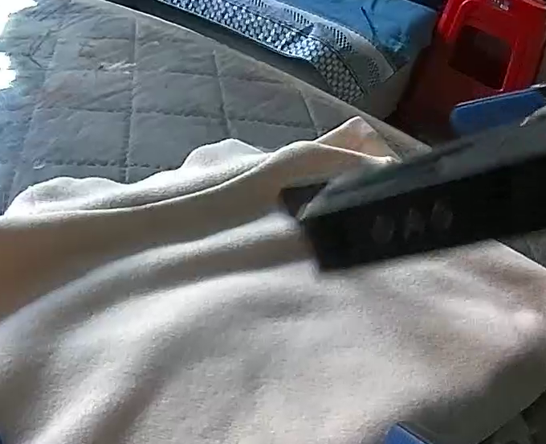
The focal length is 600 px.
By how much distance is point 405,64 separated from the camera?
1575 millimetres

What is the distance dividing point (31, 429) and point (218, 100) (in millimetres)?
240

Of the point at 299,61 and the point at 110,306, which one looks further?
the point at 299,61

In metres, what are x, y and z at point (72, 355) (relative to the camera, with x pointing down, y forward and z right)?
(0.039, 0.164, -0.058)

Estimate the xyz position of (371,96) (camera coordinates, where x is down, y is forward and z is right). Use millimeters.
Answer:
(-319, 1478, 253)

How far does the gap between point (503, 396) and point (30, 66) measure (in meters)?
0.32

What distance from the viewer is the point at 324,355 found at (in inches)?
7.19

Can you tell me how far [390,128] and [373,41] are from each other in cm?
113.1

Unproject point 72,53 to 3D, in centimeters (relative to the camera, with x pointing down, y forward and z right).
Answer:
(-11.3, 36.6, -12.9)

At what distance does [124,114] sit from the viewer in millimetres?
313

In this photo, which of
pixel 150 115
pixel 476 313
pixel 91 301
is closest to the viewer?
pixel 91 301

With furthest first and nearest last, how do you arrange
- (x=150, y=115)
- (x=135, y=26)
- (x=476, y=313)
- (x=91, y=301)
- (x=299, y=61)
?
(x=299, y=61) > (x=135, y=26) > (x=150, y=115) > (x=476, y=313) > (x=91, y=301)

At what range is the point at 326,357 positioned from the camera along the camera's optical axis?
0.18 metres

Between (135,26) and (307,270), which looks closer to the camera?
(307,270)

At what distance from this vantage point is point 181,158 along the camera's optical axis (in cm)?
28.8

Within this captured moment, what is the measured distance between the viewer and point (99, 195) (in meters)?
0.22

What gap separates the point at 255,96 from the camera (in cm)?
35.3

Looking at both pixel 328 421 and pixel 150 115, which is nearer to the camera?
pixel 328 421

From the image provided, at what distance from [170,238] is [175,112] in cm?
12.8

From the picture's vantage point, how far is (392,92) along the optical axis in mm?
1611

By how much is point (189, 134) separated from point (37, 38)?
16.4cm

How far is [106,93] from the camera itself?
328 millimetres

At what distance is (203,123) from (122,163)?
0.06 metres
